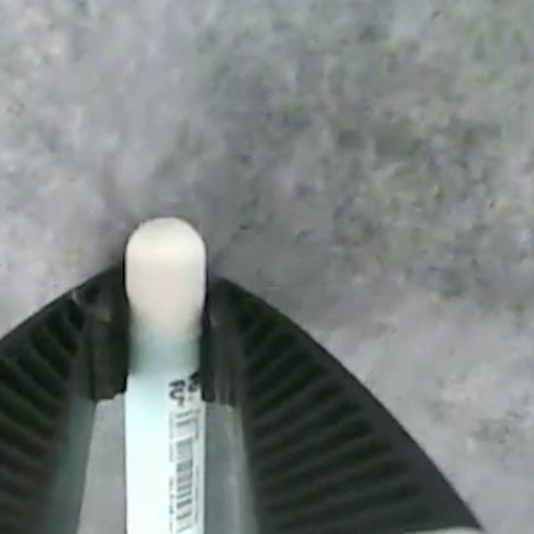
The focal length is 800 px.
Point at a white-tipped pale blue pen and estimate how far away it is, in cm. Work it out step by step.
Position in the image: (166, 257)
Opposite edges: (125, 409), (203, 409)
Size in the image = 203 - 125 = 78 px
Real size: about 1.2 cm
Depth = focal length * real size / size in the image = 800 * 1.2 / 78 = 12.3 cm
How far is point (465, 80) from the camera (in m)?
0.11
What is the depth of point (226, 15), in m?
0.11
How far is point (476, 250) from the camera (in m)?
0.12
